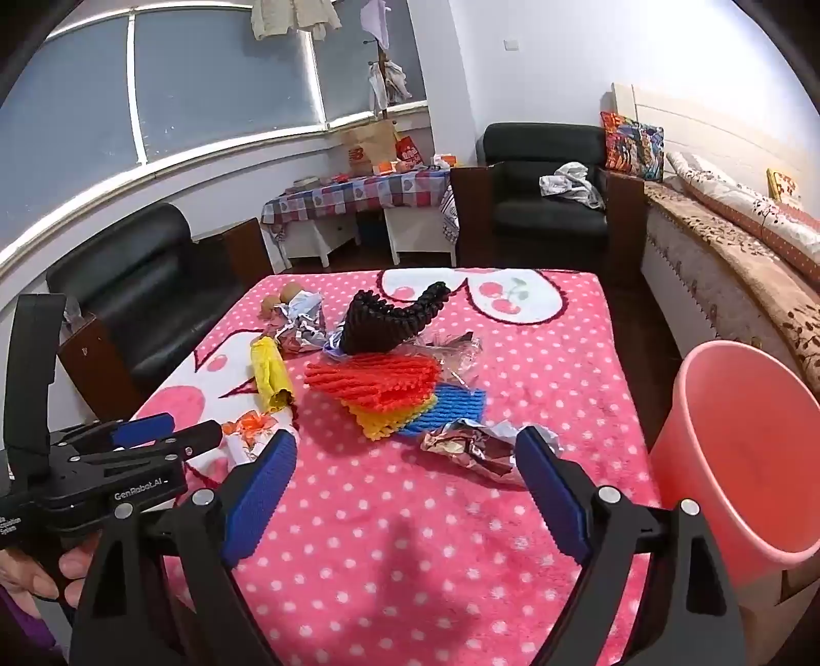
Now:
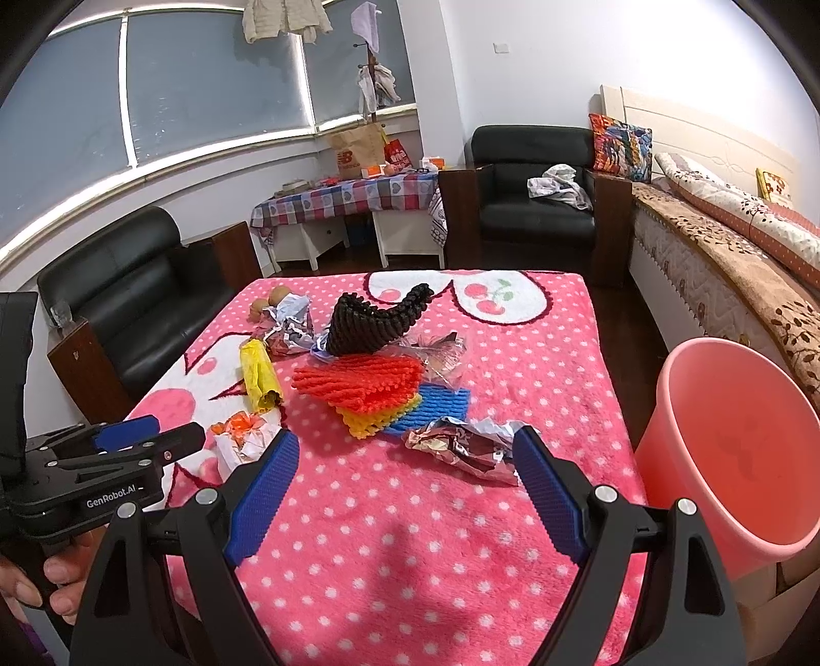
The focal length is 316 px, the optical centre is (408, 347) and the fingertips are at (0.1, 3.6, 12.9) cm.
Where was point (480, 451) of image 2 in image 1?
[497, 454]
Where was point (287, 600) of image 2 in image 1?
[297, 603]
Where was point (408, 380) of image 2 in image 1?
[424, 380]
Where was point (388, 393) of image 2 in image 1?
[404, 393]
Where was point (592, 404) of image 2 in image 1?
[608, 407]
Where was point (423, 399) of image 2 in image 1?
[438, 400]
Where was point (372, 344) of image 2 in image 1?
[387, 342]
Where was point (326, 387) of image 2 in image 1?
[340, 383]
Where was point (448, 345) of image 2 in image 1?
[464, 344]
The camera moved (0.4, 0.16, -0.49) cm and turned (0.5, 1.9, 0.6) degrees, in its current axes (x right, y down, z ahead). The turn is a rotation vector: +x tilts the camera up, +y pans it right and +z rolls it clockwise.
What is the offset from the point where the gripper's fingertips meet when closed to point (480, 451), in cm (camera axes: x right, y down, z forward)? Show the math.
Match in image 1: (497, 454)
Lens distortion: small
Corrected for the turn = (497, 454) rotated by (-0.5, -1.9, -0.6) degrees = (487, 455)
Disparity in x = 487 - 480 = 7 px, too small to triangulate
Depth ~ 18.6 cm
Right of the camera ~ 4.5 cm
Down from the camera ~ 6.5 cm
From the fingertips = (right, down, depth) - fingertips = (4.5, 6.5, 18.6) - (0.1, 3.6, 12.9) = (4.4, 2.9, 5.7) cm
If I closed now, would that point be between the fingertips? no
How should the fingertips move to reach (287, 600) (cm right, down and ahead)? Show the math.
Match in image 1: (297, 603)
Lens distortion: too large to triangulate
Depth ~ 12.8 cm
Right of the camera ~ -6.9 cm
Down from the camera ~ 14.5 cm
From the fingertips = (right, down, depth) - fingertips = (-6.9, 14.5, 12.8) - (0.1, 3.6, 12.9) = (-7.0, 10.9, -0.1) cm
If I closed now, would that point be between the fingertips? no
